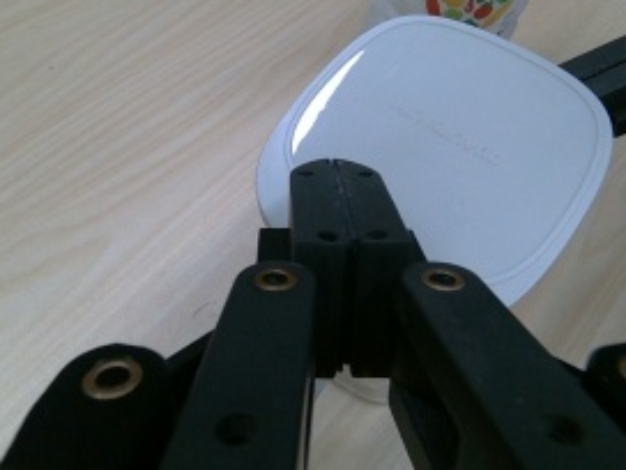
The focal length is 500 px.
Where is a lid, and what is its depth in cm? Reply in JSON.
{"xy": [438, 104], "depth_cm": 12.3}
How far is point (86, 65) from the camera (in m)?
0.306
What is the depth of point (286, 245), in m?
0.092
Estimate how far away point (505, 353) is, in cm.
6.0
